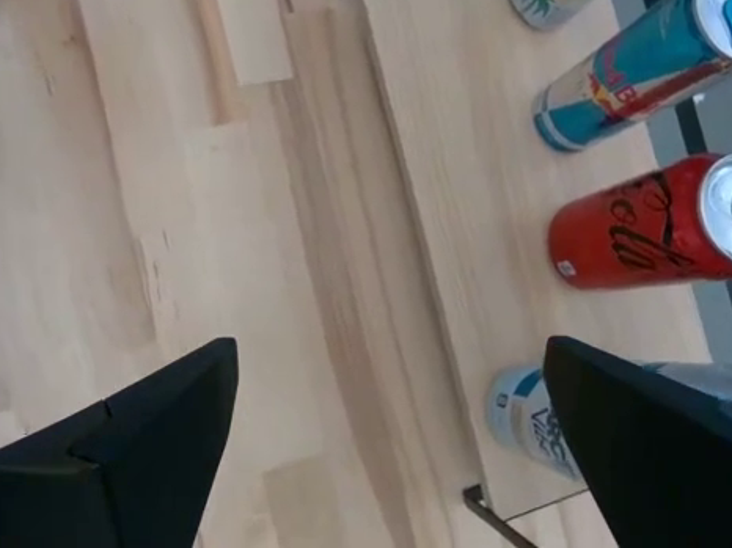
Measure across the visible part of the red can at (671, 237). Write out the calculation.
Real span: about 5.8 cm
Endpoints: (666, 168), (675, 281)
Apparent span = sqrt((675 - 666)^2 + (281 - 168)^2) = 113 px
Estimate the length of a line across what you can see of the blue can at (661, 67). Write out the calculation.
Real span: about 4.8 cm
Endpoints: (637, 19), (678, 101)
Apparent span = sqrt((678 - 637)^2 + (101 - 19)^2) = 92 px
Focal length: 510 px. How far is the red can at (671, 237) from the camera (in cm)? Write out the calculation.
Depth = focal length * real span / apparent span = 510 * 5.8 / 113 = 26.2 cm
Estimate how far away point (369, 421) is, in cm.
36.2
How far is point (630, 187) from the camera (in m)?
0.283
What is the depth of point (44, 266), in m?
0.328
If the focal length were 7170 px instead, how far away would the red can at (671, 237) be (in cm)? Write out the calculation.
Depth = focal length * real span / apparent span = 7170 * 5.8 / 113 = 368.0 cm
